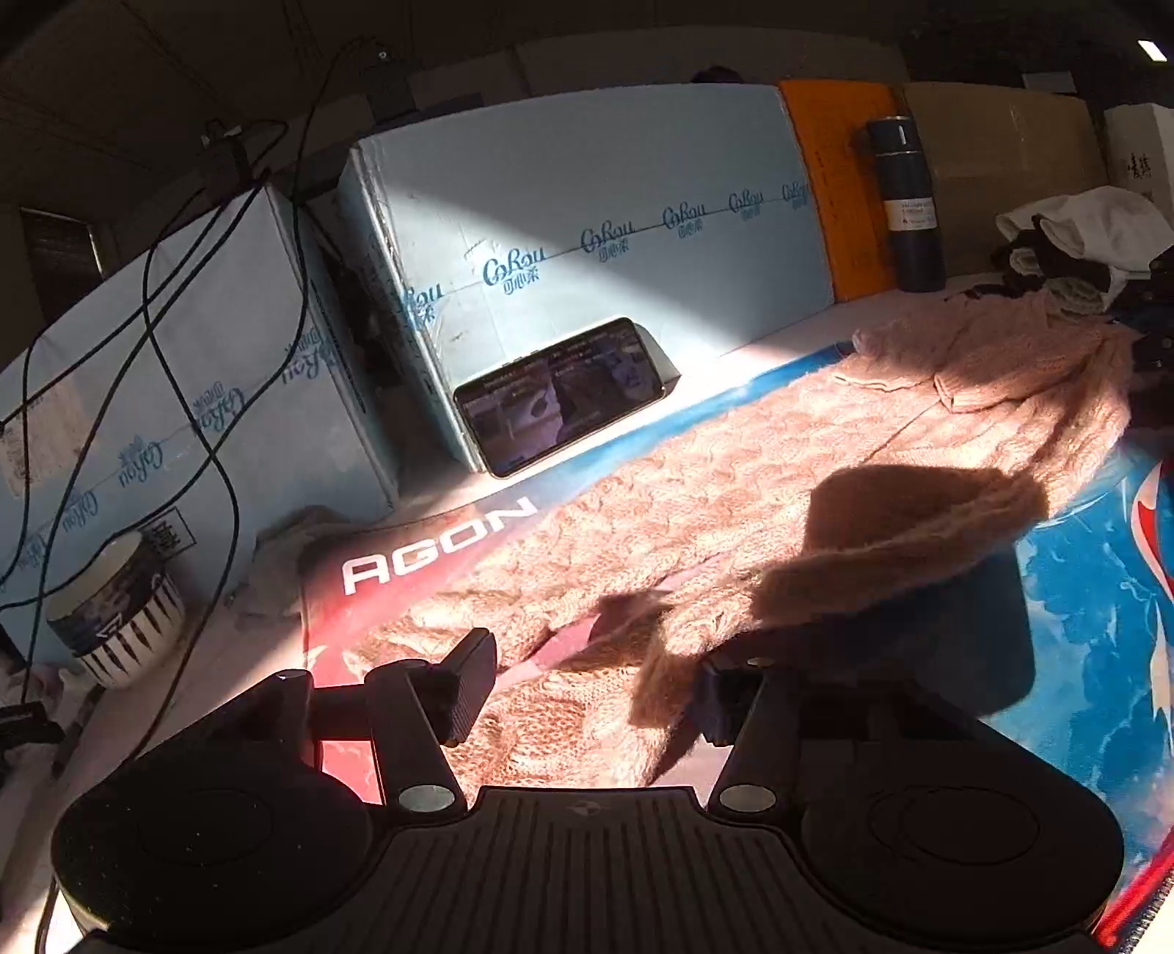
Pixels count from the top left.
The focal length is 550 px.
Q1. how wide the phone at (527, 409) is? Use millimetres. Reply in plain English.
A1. The estimated width of the phone at (527, 409) is 75mm.

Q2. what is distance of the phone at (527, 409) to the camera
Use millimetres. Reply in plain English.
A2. The range from the camera to the phone at (527, 409) is 406mm.

